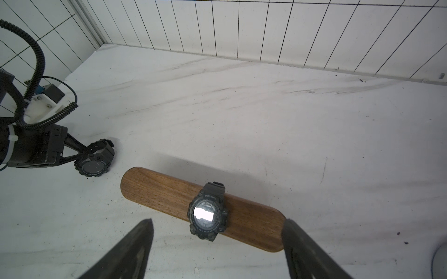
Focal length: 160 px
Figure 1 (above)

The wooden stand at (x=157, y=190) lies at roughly 23.7 cm from the camera.
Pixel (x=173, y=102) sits 43.8 cm from the camera.
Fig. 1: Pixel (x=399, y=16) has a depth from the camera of 33.9 cm.
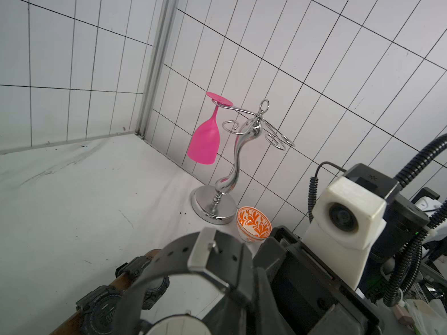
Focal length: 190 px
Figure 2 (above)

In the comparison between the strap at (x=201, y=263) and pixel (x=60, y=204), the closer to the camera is the strap at (x=201, y=263).
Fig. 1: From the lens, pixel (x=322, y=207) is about 27.6 cm away.
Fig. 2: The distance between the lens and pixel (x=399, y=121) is 48.3 cm.
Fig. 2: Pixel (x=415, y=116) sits 46.4 cm from the camera.
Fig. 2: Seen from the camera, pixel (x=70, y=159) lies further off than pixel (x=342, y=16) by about 9.1 cm.
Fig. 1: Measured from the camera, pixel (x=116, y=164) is 36.0 cm away.
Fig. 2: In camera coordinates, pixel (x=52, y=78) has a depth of 52.2 cm.
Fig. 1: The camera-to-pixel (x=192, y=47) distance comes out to 55.4 cm.
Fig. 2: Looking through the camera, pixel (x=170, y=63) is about 73.2 cm away.
